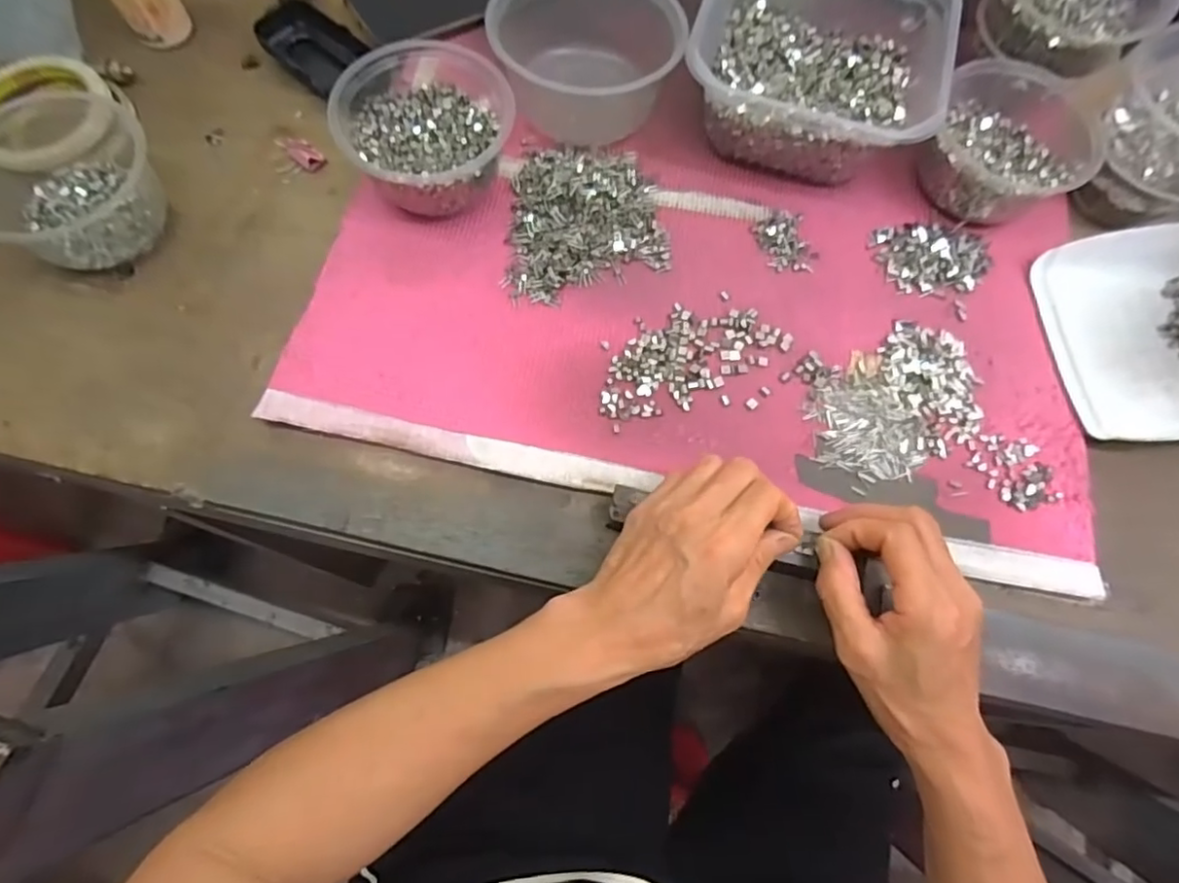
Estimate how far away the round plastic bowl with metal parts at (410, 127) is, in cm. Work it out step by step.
Opposite edges: (327, 117), (515, 117)
Physical size: about 13.1 cm
Size in pixels = 515 - 327 = 188 px
Focal length: about 610 px
Distance from the camera = focal length * physical size / size in pixels = 610 * 13.1 / 188 = 42.5 cm
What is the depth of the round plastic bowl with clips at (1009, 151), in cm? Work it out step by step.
Opposite edges: (918, 153), (1103, 153)
Physical size: about 13.5 cm
Size in pixels = 1103 - 918 = 185 px
Distance from the camera = focal length * physical size / size in pixels = 610 * 13.5 / 185 = 44.5 cm
